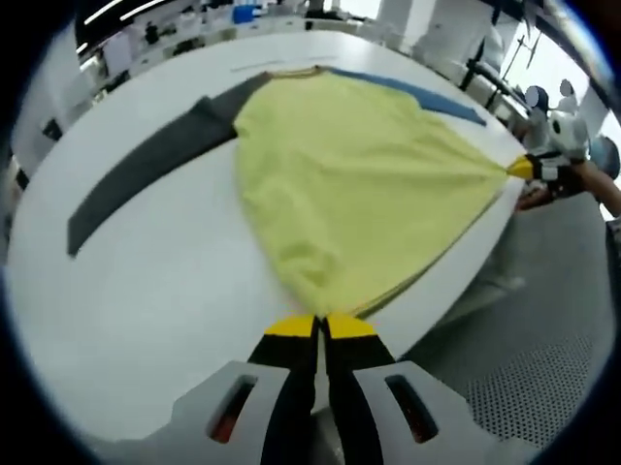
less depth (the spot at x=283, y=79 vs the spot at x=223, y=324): the spot at x=223, y=324
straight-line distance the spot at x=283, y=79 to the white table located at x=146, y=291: 39 centimeters
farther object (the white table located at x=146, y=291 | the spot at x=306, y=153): the spot at x=306, y=153
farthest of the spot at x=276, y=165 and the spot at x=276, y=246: the spot at x=276, y=165
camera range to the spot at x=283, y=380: 6 centimeters
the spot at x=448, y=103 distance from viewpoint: 38 centimeters
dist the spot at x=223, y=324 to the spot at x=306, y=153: 18 centimeters
